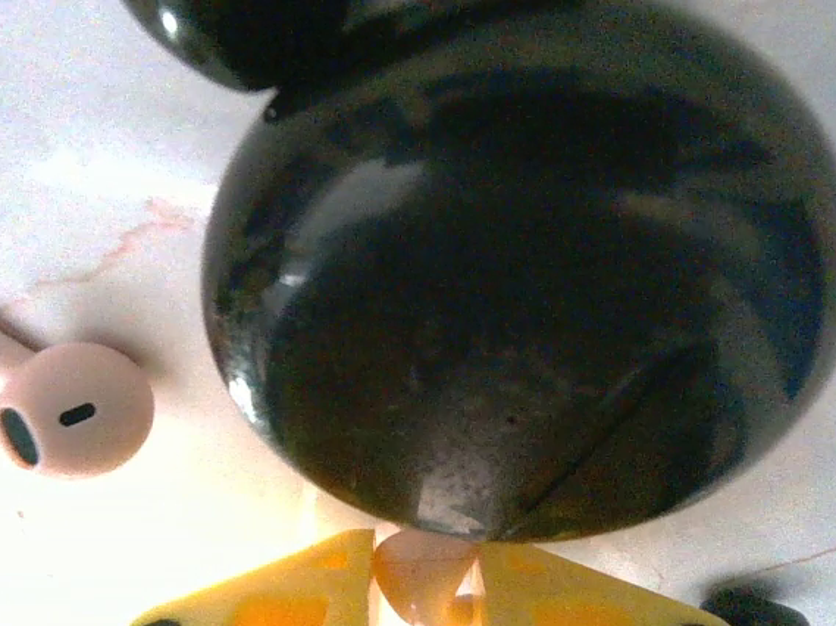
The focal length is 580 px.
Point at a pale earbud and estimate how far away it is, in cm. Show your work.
Location: (75, 404)
Opposite edges: (24, 466), (57, 346)
Apparent size = √((57 - 24)² + (466 - 346)²) = 124 px
Physical size ≈ 1.3 cm
Depth = focal length × physical size / apparent size = 580 × 1.3 / 124 = 6.1 cm
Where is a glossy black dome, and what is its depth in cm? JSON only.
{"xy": [529, 260], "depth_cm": 3.6}
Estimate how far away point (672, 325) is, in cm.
3.8
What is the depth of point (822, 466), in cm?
7.6
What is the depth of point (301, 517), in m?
0.094
